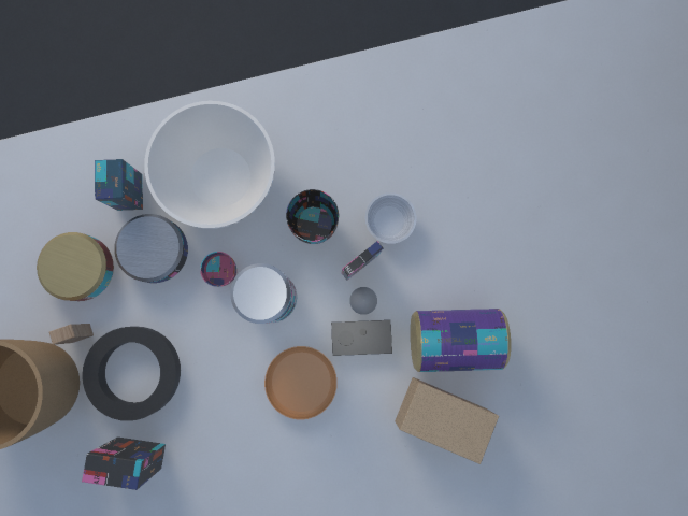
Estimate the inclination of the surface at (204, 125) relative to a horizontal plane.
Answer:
62 deg
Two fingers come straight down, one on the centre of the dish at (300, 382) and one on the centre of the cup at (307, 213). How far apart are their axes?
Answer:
7.9 in
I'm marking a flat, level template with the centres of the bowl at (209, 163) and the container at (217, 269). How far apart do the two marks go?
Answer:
4.8 in
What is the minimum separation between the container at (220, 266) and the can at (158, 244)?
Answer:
0.9 in
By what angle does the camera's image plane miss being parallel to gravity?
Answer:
84 deg
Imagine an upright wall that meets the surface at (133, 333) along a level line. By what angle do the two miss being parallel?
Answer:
89 deg
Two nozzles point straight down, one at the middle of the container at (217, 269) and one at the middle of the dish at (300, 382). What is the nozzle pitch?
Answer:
6.9 in
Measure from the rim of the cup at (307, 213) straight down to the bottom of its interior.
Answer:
2.7 in
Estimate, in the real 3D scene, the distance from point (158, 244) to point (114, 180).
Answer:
3.7 in
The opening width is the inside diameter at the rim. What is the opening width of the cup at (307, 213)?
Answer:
2.4 in
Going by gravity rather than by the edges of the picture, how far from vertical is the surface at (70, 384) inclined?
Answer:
4 deg
